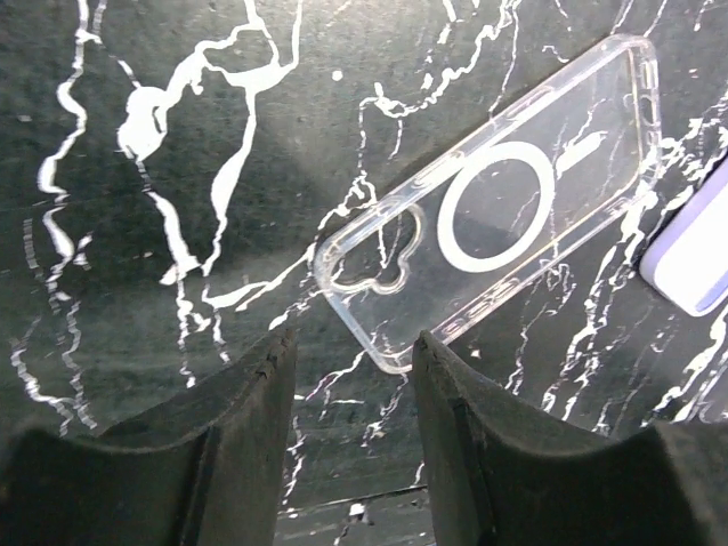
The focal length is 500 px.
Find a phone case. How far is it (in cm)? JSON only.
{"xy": [548, 171], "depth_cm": 20.2}
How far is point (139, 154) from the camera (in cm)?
14.0
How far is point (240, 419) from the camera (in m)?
0.080
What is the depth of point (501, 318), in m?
0.238
